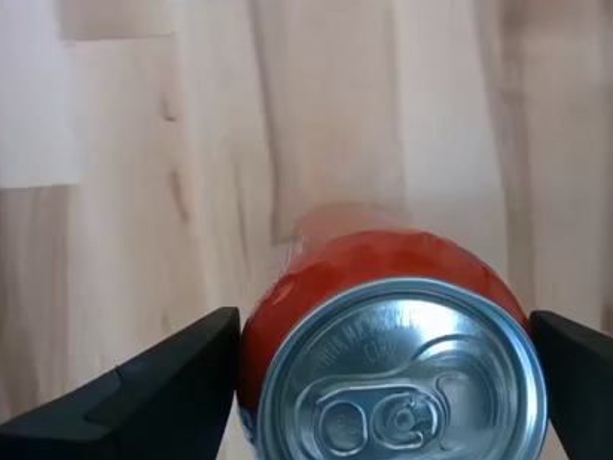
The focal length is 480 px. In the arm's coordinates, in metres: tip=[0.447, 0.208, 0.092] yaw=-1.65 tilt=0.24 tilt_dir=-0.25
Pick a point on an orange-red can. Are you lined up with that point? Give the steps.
Orange-red can: pixel (386, 374)
Going straight down, the gripper lands at: (386, 329)
Offset right in the picture ≈ -0.003 m
Offset up in the picture ≈ -0.002 m
Picture right, in the arm's axes = (cos(yaw), sin(yaw)) = (cos(-1.65), sin(-1.65)) = (-0.079, -0.997)
Picture up, in the arm's axes = (-sin(yaw), cos(yaw)) = (0.997, -0.079)
Move = offset right * picture right + offset up * picture up = -0.003 * (-0.079, -0.997) + (-0.002) * (0.997, -0.079) = (-0.002, 0.003) m
Goal = tip + move = (0.447, 0.208) + (-0.002, 0.003) = (0.445, 0.211) m
Length of the move = sqrt((-0.002)^2 + 0.003^2) = 0.004 m
Lined up (within 0.02 m)? 0.004 < 0.02, so yes
